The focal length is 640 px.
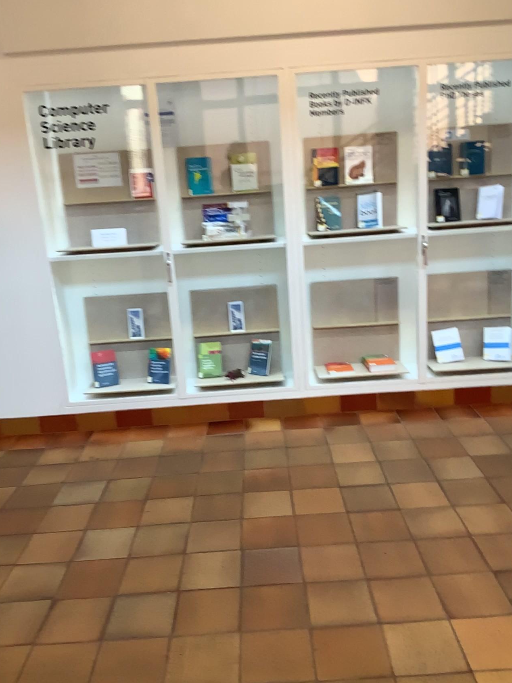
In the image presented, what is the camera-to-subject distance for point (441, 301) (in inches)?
175

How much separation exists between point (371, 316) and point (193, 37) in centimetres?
212

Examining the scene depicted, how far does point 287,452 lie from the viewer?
3.75 metres

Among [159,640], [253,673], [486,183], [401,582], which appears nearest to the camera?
[253,673]

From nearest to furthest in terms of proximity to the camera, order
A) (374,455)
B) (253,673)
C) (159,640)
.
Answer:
1. (253,673)
2. (159,640)
3. (374,455)

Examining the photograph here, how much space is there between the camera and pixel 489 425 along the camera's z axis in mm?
3912

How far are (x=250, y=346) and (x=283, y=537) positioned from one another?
6.00 ft

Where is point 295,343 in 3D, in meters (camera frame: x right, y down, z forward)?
(0.26, 0.01, 4.19)

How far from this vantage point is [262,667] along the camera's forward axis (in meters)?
2.15

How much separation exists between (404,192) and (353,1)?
123 cm

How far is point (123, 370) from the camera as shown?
14.8 feet

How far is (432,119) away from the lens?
4.15 metres

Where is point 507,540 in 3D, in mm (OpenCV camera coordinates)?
(1069, 843, 2747)

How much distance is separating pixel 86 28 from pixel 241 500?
108 inches

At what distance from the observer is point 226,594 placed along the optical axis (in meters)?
2.51

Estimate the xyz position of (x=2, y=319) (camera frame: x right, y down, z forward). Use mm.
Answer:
(-1613, -142, 4094)

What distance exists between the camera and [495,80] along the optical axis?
13.5 feet

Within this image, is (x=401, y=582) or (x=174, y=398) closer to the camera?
(x=401, y=582)

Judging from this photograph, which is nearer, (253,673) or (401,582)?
(253,673)

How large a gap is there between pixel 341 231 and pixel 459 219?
0.78 m

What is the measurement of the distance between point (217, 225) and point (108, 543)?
2.07 metres

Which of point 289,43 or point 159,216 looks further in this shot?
point 159,216

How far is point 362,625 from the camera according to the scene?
2305 mm
